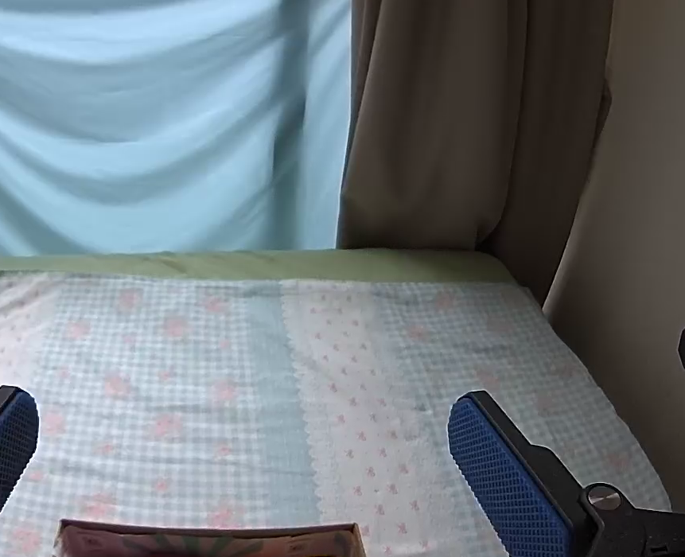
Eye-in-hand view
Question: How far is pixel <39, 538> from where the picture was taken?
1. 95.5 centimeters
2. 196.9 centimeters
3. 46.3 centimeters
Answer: 3

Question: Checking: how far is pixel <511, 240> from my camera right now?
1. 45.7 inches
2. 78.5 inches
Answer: 1

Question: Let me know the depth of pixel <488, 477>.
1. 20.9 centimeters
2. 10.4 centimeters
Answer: 2

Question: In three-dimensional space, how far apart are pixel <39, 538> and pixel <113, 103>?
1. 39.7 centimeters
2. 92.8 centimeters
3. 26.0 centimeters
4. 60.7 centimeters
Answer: 2

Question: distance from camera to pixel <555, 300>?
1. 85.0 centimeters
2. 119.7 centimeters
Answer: 2

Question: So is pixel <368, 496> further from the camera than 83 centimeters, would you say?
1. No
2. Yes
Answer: 1

